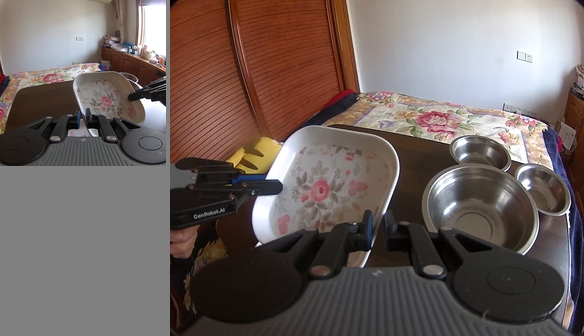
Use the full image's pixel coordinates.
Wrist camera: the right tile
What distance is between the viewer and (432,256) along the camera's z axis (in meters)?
0.06

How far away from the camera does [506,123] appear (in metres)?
0.99

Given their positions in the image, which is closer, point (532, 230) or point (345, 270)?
point (345, 270)

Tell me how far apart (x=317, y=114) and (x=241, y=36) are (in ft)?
2.24

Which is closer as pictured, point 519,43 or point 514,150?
point 514,150

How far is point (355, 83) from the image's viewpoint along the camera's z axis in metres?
2.21

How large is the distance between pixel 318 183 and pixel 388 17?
7.232 ft

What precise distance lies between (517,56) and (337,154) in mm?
2044

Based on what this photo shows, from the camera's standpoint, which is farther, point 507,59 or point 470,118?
point 507,59

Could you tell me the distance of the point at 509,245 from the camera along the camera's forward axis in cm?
20.1

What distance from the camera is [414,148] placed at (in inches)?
17.04

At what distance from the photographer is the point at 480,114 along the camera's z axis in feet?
3.65

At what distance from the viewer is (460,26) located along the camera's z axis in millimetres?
1348

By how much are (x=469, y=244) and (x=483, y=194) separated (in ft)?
0.80

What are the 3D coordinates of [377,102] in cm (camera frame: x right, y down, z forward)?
(-1.4, -48.1, 130.7)

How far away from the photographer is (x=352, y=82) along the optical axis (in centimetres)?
217.7

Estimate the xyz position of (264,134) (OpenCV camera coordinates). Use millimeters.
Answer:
(-596, -186, 857)
